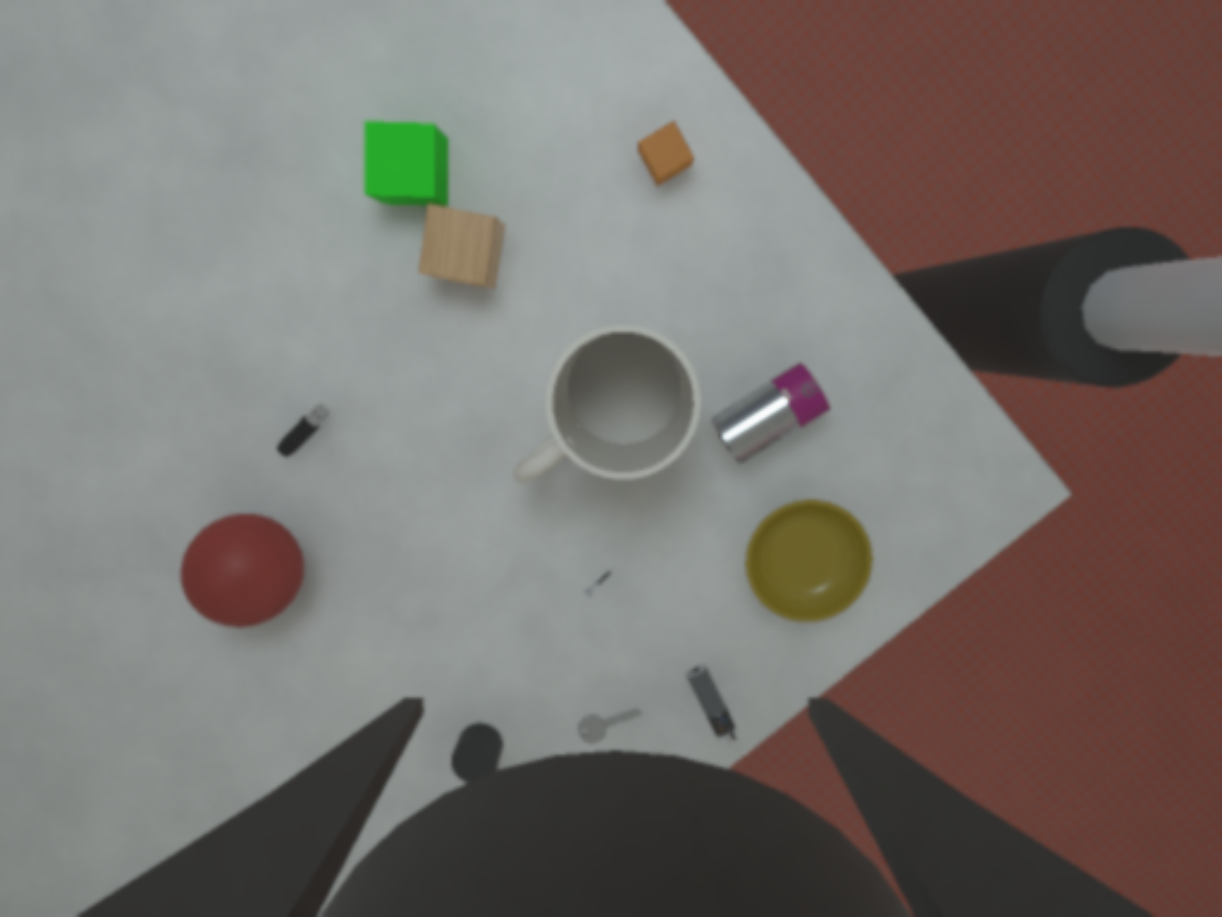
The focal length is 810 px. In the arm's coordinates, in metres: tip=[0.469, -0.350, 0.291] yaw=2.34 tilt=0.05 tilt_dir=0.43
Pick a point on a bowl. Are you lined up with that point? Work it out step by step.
Bowl: pixel (810, 559)
Spot straight below the gripper: (623, 461)
Gap right in the picture ≈ 0.115 m
Gap up in the picture ≈ -0.061 m
Picture right, in the arm's axes = (cos(yaw), sin(yaw)) = (cos(2.34), sin(2.34)) = (-0.696, 0.718)
Picture up, in the arm's axes = (-sin(yaw), cos(yaw)) = (-0.718, -0.696)
Move = gap right × picture right + gap up × picture up = 0.115 × (-0.696, 0.718) + (-0.061) × (-0.718, -0.696) = (-0.036, 0.125) m
Target = tip + move = (0.469, -0.350) + (-0.036, 0.125) = (0.433, -0.225) m
Distance to move = √((-0.036)² + 0.125²) = 0.130 m
Lined up (within 0.02 m)? 0.130 ≥ 0.02, so no
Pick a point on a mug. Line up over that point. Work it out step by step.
Mug: pixel (616, 404)
Spot straight below the gripper: (623, 461)
Gap right in the picture ≈ -0.003 m
Gap up in the picture ≈ 0.035 m
Picture right, in the arm's axes = (cos(yaw), sin(yaw)) = (cos(2.34), sin(2.34)) = (-0.696, 0.718)
Picture up, in the arm's axes = (-sin(yaw), cos(yaw)) = (-0.718, -0.696)
Move = gap right × picture right + gap up × picture up = -0.003 × (-0.696, 0.718) + 0.035 × (-0.718, -0.696) = (-0.023, -0.027) m
Target = tip + move = (0.469, -0.350) + (-0.023, -0.027) = (0.446, -0.377) m
Distance to move = √((-0.023)² + (-0.027)²) = 0.035 m
Lined up before the move (within 0.02 m)? 0.035 ≥ 0.02, so no
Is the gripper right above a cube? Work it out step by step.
Cube: pixel (461, 247)
Spot straight below the gripper: (623, 461)
Gap right in the picture ≈ -0.087 m
Gap up in the picture ≈ 0.124 m
Picture right, in the arm's axes = (cos(yaw), sin(yaw)) = (cos(2.34), sin(2.34)) = (-0.696, 0.718)
Picture up, in the arm's axes = (-sin(yaw), cos(yaw)) = (-0.718, -0.696)
Move = gap right × picture right + gap up × picture up = -0.087 × (-0.696, 0.718) + 0.124 × (-0.718, -0.696) = (-0.028, -0.149) m
Target = tip + move = (0.469, -0.350) + (-0.028, -0.149) = (0.441, -0.499) m
Distance to move = √((-0.028)² + (-0.149)²) = 0.152 m
Lined up (within 0.02 m)? 0.152 ≥ 0.02, so no
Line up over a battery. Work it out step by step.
Battery: pixel (772, 414)
Spot straight below the gripper: (623, 461)
Gap right in the picture ≈ 0.084 m
Gap up in the picture ≈ 0.032 m
Picture right, in the arm's axes = (cos(yaw), sin(yaw)) = (cos(2.34), sin(2.34)) = (-0.696, 0.718)
Picture up, in the arm's axes = (-sin(yaw), cos(yaw)) = (-0.718, -0.696)
Move = gap right × picture right + gap up × picture up = 0.084 × (-0.696, 0.718) + 0.032 × (-0.718, -0.696) = (-0.081, 0.038) m
Target = tip + move = (0.469, -0.350) + (-0.081, 0.038) = (0.388, -0.312) m
Distance to move = √((-0.081)² + 0.038²) = 0.089 m
Lined up before the move (within 0.02 m)? 0.089 ≥ 0.02, so no
